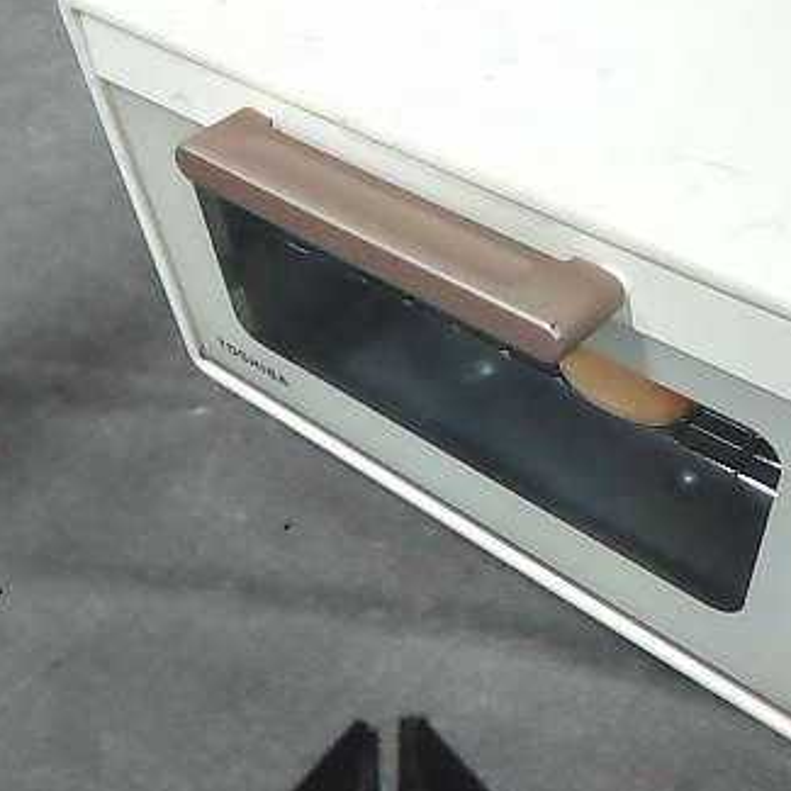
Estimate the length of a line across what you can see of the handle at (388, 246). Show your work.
Physical size: about 2.5 cm
Edges: (374, 276), (414, 195)
Size in pixels = sqrt((414 - 374)^2 + (276 - 195)^2) = 90 px
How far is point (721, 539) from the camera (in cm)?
32.1
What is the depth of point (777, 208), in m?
0.25
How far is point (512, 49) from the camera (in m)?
0.30
